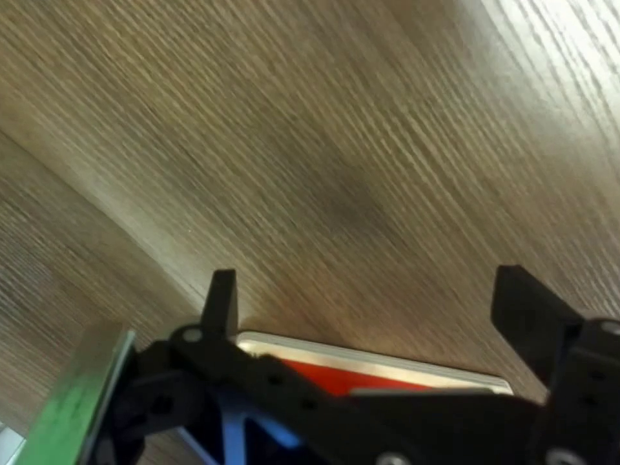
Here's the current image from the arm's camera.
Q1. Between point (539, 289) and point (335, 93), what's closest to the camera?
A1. point (539, 289)

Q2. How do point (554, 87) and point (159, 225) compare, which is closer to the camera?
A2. point (554, 87)

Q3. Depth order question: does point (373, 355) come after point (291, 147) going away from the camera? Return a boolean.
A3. true

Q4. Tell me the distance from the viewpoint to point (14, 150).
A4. roughly 8.5 inches

